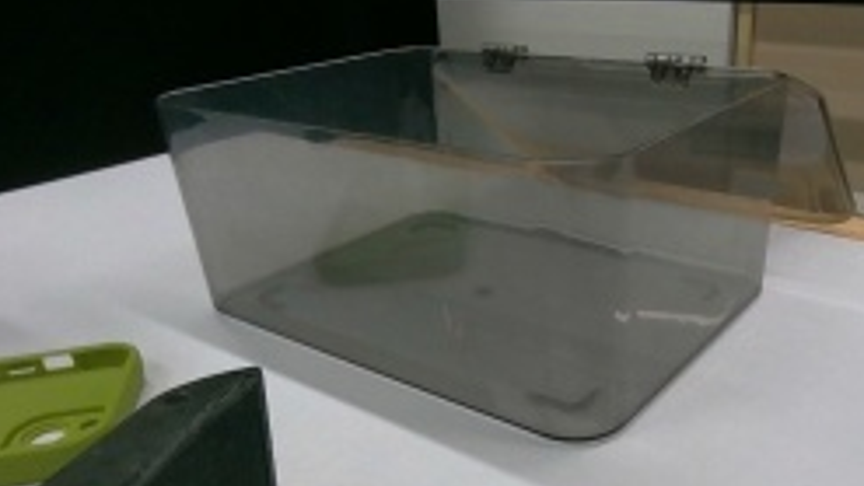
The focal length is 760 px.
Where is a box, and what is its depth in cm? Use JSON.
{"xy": [477, 218], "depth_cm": 23.5}
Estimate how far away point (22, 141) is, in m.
1.253
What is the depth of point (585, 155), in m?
0.406
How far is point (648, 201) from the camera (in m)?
0.229
